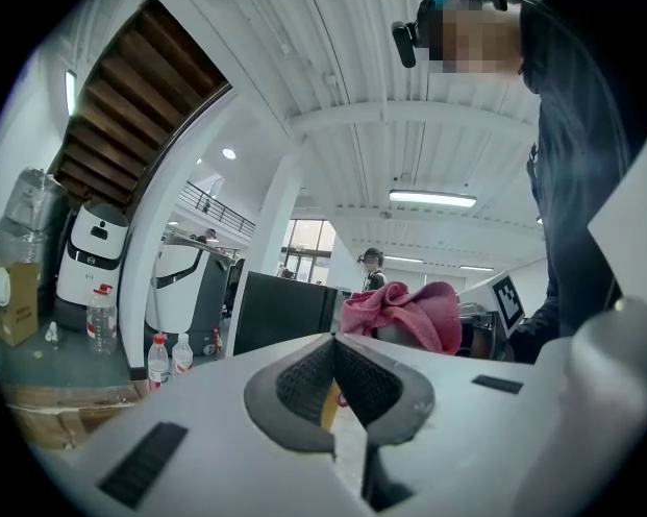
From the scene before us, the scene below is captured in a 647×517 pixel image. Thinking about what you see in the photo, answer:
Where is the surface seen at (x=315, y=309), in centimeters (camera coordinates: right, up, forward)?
(-2.9, -17.0, 51.7)

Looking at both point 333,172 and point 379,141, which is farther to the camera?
point 333,172

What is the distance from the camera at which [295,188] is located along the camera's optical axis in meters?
1.679

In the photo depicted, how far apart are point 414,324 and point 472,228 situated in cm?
351.1

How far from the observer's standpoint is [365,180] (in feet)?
7.339

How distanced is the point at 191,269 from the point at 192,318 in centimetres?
44.6

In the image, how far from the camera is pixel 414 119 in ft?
3.146

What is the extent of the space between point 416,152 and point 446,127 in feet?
1.544

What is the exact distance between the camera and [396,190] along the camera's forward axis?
6.043 feet

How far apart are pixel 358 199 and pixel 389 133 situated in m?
1.428

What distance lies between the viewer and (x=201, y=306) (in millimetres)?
1251

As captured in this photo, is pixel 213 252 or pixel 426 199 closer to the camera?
pixel 213 252

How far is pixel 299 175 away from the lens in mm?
1713

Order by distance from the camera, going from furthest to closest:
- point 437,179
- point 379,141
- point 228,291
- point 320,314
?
point 228,291 > point 437,179 > point 379,141 > point 320,314

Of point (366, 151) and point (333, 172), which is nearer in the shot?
point (366, 151)

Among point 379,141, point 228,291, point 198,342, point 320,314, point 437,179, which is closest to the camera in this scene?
point 320,314

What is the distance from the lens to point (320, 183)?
7.587 ft

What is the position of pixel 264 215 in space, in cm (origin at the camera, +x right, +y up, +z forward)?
(-61.3, 44.3, 154.2)

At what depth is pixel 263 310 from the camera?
575mm

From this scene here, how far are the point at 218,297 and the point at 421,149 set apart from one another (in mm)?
2747

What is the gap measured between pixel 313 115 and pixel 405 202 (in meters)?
2.023

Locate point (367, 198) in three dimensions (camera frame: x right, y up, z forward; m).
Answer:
(0.785, 1.086, 2.670)

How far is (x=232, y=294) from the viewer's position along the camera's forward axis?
228.7 cm
